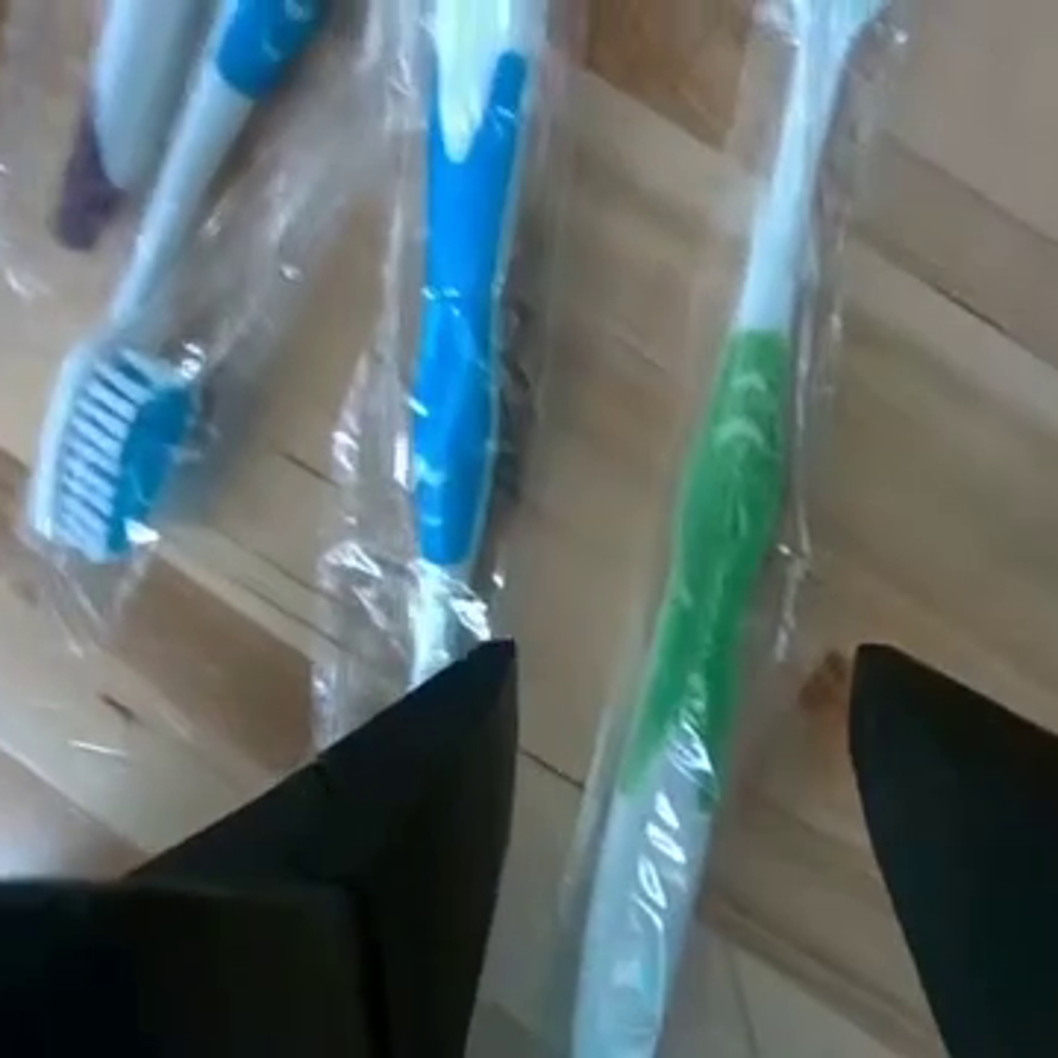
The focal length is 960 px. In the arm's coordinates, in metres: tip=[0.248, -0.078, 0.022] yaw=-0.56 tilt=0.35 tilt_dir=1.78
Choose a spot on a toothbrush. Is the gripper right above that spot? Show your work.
Toothbrush: pixel (656, 827)
Spot straight below the gripper: (724, 668)
Gap right in the picture ≈ -0.009 m
Gap up in the picture ≈ -0.023 m
Picture right, in the arm's axes = (cos(yaw), sin(yaw)) = (cos(-0.56), sin(-0.56)) = (0.847, -0.531)
Picture up, in the arm's axes = (-sin(yaw), cos(yaw)) = (0.531, 0.847)
Move = gap right × picture right + gap up × picture up = -0.009 × (0.847, -0.531) + (-0.023) × (0.531, 0.847) = (-0.020, -0.015) m
New position = tip + move = (0.248, -0.078) + (-0.020, -0.015) = (0.228, -0.093) m
Distance to move = √((-0.020)² + (-0.015)²) = 0.025 m
Lined up (within 0.02 m)? 0.025 ≥ 0.02, so no
